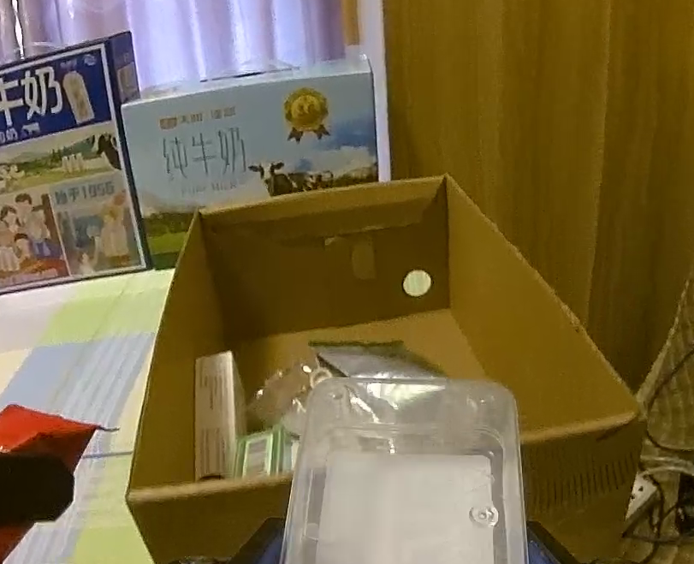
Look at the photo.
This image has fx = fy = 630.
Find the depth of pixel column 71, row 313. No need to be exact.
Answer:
Roughly 667mm.
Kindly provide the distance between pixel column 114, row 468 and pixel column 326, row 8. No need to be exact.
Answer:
Roughly 1320mm.
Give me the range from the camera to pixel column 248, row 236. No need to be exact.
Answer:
Roughly 530mm.
